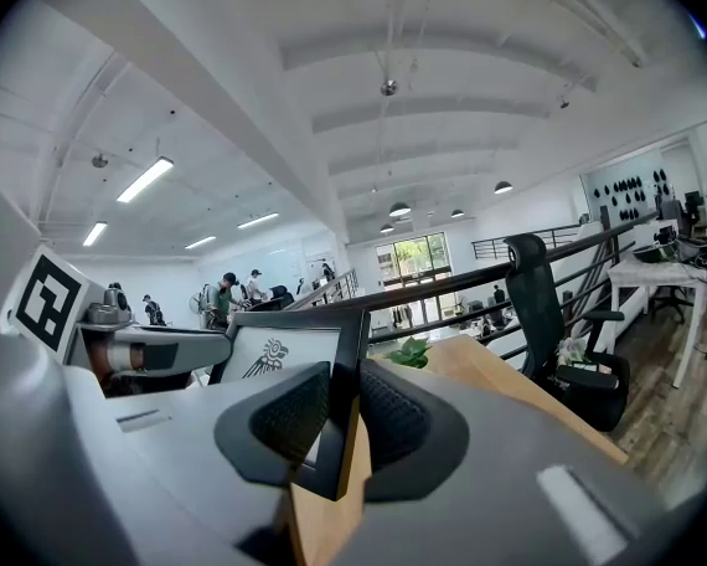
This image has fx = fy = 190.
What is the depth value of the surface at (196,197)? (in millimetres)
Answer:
Roughly 3438 mm from the viewpoint.
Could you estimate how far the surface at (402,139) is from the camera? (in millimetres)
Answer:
Estimated at 3430 mm.
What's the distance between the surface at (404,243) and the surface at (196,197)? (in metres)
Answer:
6.727 m
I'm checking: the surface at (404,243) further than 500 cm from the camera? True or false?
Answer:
true
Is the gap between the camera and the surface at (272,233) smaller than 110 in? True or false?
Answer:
false
